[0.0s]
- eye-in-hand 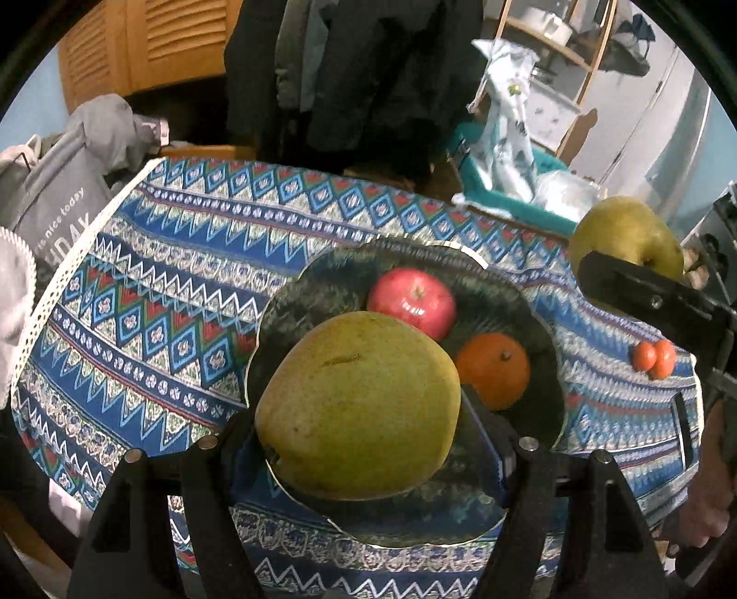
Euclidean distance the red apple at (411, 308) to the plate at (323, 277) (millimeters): 79
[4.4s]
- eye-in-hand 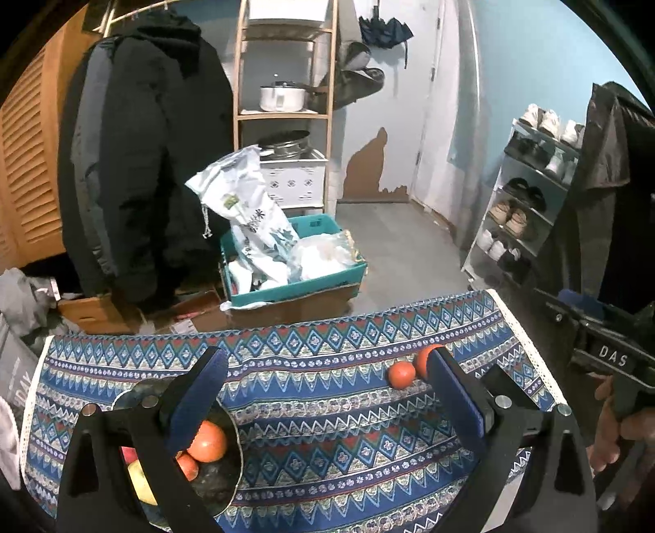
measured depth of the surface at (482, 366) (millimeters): 414
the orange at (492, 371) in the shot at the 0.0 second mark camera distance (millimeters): 189
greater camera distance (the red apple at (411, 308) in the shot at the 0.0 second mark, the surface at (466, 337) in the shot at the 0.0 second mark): surface at (466, 337) in the shot at the 0.0 second mark
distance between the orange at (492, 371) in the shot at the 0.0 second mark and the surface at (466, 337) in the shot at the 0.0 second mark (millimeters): 63
